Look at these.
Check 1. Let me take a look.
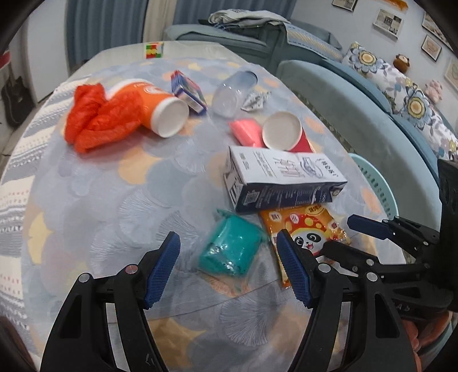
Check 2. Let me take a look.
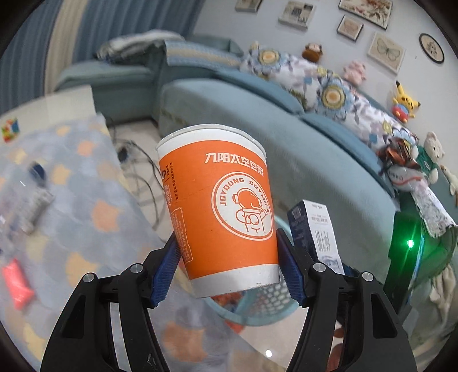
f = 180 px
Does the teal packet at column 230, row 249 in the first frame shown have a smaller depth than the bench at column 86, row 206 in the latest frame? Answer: Yes.
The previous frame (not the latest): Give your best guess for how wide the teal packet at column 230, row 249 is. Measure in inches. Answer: 1.5 inches.
